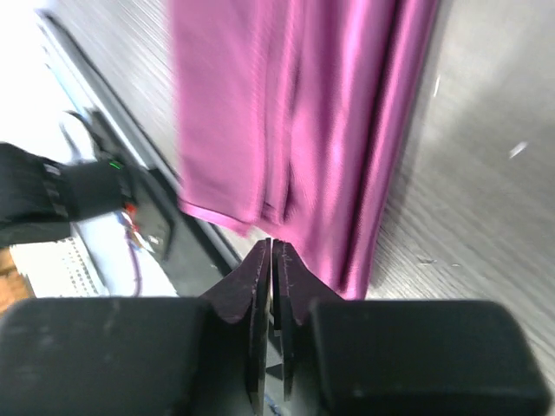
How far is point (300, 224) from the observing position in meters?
0.190

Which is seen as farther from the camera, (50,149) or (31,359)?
(50,149)

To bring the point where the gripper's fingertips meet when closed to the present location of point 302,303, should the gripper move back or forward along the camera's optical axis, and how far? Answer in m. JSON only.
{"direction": "back", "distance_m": 0.071}

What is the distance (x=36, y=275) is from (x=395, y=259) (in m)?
0.734

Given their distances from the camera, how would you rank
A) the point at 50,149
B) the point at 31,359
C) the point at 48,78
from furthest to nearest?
1. the point at 50,149
2. the point at 48,78
3. the point at 31,359

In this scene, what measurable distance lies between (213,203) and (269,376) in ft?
0.496

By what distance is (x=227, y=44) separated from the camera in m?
0.185

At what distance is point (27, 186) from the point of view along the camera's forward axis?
0.295 m

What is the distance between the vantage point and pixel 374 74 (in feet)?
0.435

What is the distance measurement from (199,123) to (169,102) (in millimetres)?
78

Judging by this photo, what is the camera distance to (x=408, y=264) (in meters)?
0.153

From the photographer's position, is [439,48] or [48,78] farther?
[48,78]

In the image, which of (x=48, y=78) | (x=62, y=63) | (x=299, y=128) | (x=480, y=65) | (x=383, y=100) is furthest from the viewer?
(x=48, y=78)

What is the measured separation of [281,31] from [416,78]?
0.067 meters

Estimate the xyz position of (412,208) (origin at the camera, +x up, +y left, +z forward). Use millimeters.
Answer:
(0, -57, 143)

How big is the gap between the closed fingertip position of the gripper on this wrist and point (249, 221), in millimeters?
69

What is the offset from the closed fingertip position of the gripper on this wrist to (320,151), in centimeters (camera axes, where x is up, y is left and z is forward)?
(4.4, -2.2, 1.1)

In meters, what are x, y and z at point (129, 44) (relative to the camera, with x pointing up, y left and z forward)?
(0.144, 0.131, 0.296)

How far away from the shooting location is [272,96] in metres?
0.173

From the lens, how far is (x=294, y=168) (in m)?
0.178

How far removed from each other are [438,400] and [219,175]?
0.651 ft

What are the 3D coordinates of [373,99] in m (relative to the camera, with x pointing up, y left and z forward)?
(0.044, -0.038, 0.138)

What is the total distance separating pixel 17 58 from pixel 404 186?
24.12 inches

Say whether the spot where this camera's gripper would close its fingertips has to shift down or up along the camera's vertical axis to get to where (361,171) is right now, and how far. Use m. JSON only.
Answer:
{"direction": "up", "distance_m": 0.034}

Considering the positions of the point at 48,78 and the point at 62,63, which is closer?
the point at 62,63

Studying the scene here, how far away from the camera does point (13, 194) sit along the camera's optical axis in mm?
285

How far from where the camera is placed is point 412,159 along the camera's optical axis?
137 mm
